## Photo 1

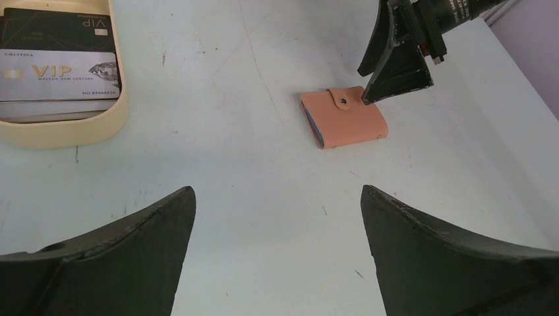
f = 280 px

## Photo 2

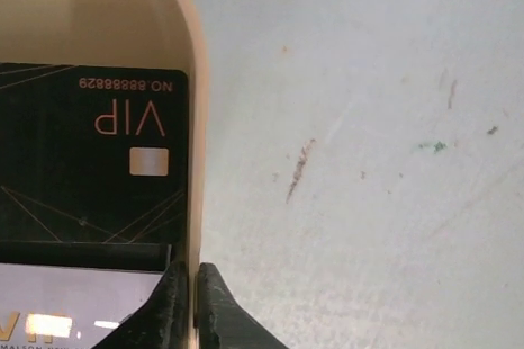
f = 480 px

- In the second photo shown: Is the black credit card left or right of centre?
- Left
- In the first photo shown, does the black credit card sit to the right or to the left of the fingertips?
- Left
